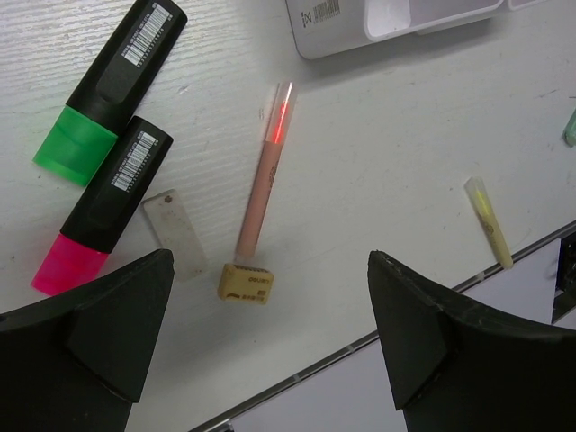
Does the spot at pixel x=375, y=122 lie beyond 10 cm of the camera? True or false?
True
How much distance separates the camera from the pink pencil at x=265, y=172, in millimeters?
223 mm
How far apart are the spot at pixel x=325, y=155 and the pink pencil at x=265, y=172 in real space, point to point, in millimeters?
49 mm
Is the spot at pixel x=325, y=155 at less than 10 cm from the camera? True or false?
False
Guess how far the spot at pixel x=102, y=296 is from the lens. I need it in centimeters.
9.3 cm
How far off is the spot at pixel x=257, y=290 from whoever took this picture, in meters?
0.237 m
